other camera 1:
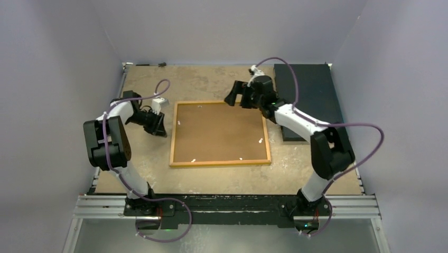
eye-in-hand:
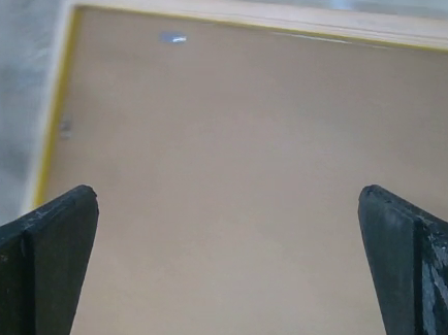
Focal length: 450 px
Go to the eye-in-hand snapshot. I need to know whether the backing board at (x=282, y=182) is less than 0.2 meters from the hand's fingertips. yes
